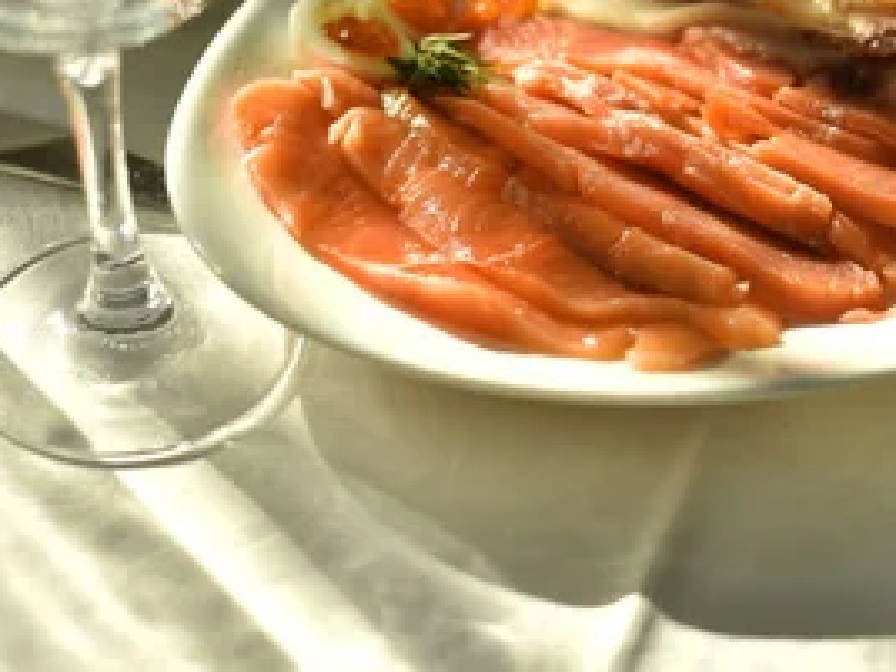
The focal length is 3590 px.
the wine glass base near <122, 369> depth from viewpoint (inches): 30.2
